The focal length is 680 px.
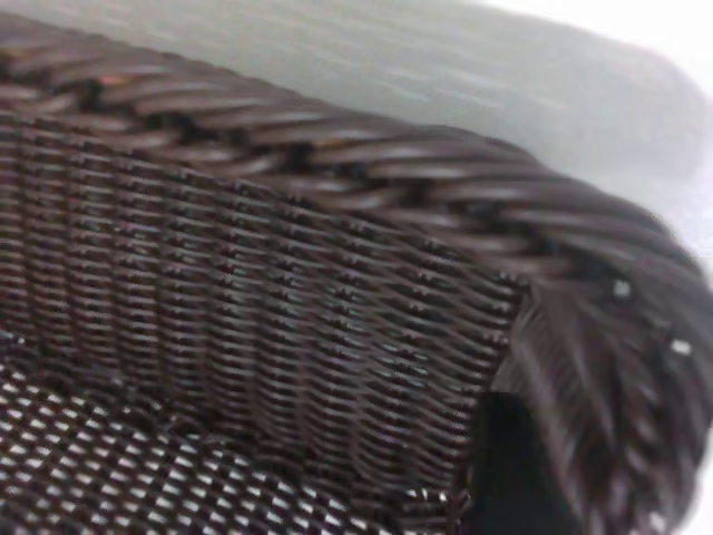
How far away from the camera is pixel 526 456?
0.332 feet

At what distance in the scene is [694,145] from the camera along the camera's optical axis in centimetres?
18.9

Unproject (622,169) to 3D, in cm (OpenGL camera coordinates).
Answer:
(7.9, 3.0, -19.8)

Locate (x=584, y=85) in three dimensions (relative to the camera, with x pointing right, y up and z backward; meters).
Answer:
(0.065, 0.052, -0.190)

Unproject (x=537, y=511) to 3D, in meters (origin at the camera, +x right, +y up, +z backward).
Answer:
(0.024, -0.031, -0.088)

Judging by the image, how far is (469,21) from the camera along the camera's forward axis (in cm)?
19.5

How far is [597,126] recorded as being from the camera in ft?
0.634

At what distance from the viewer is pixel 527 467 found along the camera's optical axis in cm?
9.8

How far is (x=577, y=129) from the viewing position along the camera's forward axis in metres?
0.195

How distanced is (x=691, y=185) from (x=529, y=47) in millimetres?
60

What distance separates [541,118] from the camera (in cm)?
19.7

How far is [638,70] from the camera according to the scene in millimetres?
184

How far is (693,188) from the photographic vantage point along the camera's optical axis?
0.635 ft
